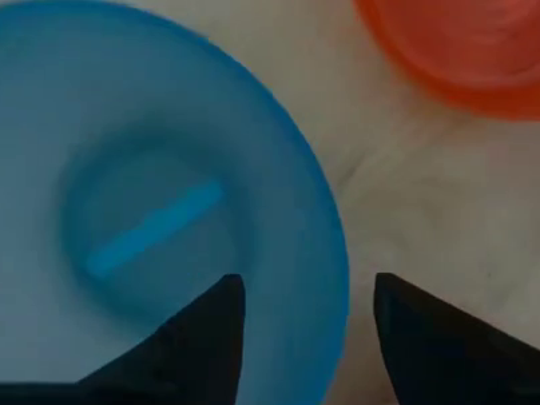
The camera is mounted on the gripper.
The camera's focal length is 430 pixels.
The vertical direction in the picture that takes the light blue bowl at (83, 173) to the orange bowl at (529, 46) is up.
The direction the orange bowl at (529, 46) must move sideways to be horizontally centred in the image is left.
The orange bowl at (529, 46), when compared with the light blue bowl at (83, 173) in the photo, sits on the right.
